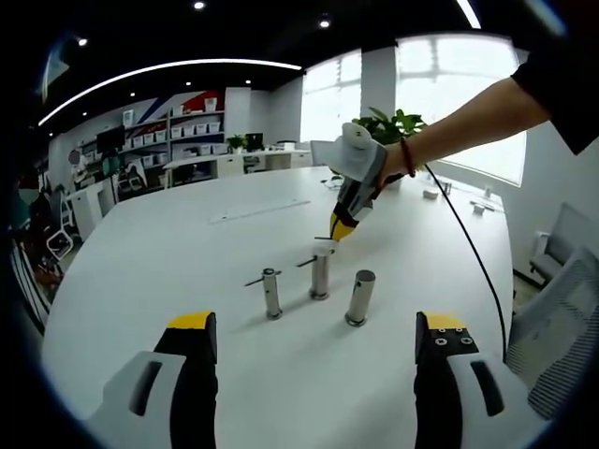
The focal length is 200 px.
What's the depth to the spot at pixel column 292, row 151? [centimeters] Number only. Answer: 328.1
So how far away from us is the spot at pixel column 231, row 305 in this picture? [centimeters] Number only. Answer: 21.7
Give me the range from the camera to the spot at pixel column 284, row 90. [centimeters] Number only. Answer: 445.3
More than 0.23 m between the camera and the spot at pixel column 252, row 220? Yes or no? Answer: Yes.
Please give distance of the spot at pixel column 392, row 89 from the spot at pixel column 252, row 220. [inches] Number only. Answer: 112.9
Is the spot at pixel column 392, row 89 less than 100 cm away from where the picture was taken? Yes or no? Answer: No.
